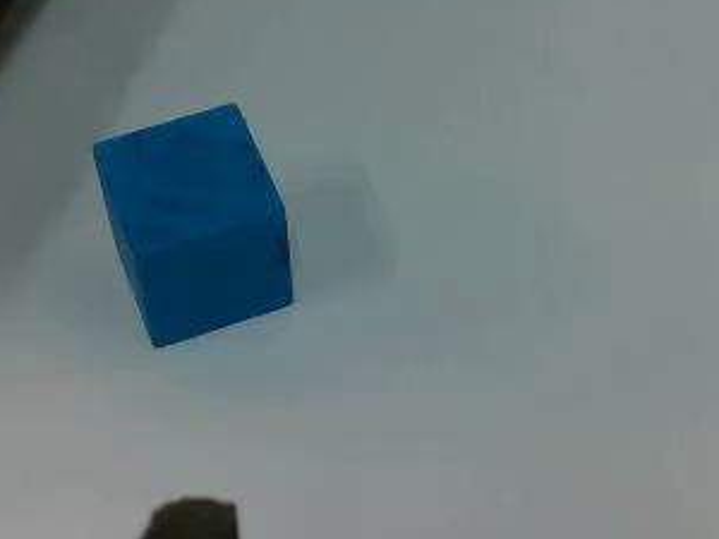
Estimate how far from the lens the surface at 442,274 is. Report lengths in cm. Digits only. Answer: 49.0
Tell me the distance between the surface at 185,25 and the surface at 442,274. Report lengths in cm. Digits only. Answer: 15.6
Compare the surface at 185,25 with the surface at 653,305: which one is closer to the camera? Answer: surface at 653,305
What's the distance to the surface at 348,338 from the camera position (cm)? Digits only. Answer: 47.4
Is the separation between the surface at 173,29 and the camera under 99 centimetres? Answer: Yes
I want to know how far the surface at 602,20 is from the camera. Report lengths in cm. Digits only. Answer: 56.3
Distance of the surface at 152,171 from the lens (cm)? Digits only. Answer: 45.3
